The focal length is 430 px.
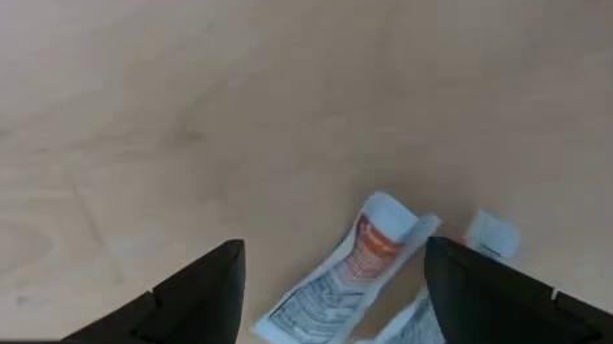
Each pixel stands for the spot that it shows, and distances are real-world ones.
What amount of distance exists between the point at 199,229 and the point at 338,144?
4.6 cm

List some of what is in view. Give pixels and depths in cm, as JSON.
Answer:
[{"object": "white-and-red sachets", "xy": [333, 291], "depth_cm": 12.6}]

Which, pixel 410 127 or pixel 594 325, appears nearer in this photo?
pixel 594 325

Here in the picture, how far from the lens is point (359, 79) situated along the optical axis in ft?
0.329

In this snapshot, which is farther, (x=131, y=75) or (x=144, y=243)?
(x=144, y=243)

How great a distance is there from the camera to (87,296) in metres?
0.129

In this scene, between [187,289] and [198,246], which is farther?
[198,246]

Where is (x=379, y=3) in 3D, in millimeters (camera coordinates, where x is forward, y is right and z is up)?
(93, 16, 37)

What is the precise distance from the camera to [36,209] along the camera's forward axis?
11.6 centimetres

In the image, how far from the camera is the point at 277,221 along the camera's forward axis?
11.6cm

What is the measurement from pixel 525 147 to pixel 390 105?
0.036 meters

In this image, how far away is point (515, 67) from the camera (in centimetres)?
9.9

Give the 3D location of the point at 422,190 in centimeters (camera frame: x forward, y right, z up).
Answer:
(11.2, 3.0, -0.5)

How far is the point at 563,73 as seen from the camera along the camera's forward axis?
99mm

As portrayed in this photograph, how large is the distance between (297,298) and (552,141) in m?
0.081

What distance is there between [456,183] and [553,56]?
36 mm

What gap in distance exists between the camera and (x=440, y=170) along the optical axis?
0.360 ft

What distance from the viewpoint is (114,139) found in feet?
0.352
